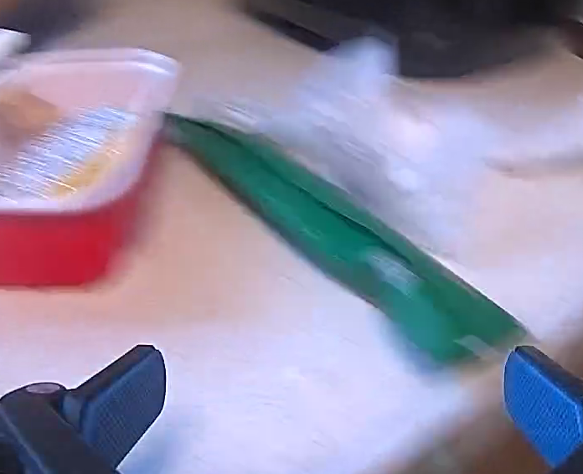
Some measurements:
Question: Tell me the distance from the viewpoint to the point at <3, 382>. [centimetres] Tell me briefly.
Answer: The depth of the point at <3, 382> is 24.8 cm.

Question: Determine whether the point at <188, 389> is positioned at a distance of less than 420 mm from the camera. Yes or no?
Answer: yes

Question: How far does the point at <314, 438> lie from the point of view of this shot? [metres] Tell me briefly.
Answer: Measured from the camera, the point at <314, 438> is 0.234 m away.

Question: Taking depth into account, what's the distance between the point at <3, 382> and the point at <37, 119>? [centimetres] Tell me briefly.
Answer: The 3D distance between the point at <3, 382> and the point at <37, 119> comes to 17.7 cm.

